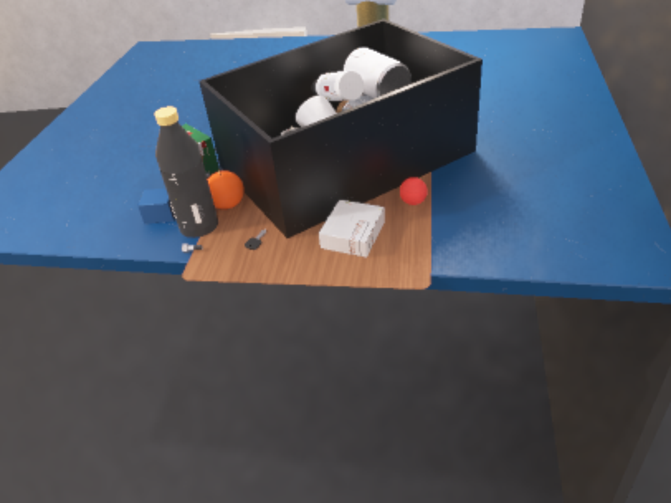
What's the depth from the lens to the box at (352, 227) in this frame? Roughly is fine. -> about 84 cm
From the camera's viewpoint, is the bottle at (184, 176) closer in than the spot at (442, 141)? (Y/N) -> Y
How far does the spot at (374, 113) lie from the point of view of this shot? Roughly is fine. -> about 84 cm
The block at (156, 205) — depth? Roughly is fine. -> about 91 cm
